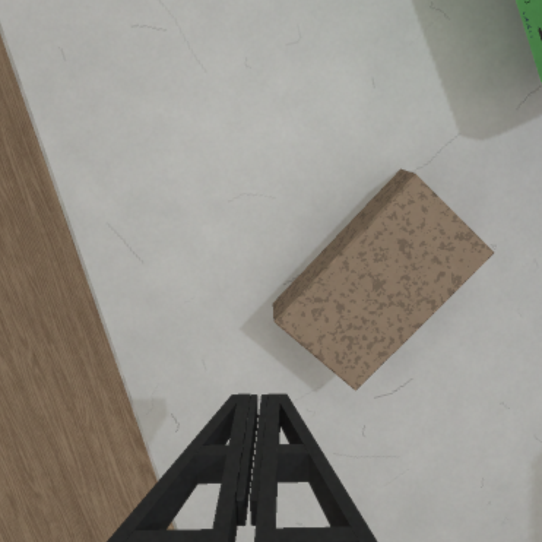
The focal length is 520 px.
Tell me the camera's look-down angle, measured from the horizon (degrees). 74 deg
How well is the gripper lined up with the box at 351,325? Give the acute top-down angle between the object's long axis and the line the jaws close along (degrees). 46 deg
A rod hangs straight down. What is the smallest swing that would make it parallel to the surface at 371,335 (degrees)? 90 deg
